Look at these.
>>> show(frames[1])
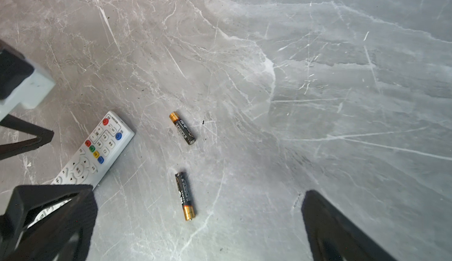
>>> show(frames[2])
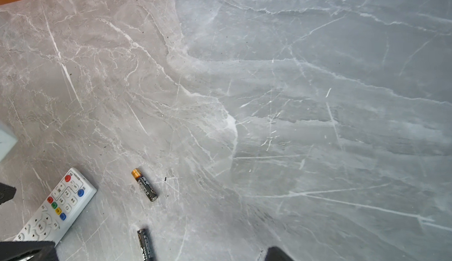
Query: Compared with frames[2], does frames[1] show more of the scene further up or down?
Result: Down.
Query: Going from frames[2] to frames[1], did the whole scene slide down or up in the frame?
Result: Up.
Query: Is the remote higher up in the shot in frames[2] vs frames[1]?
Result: No.
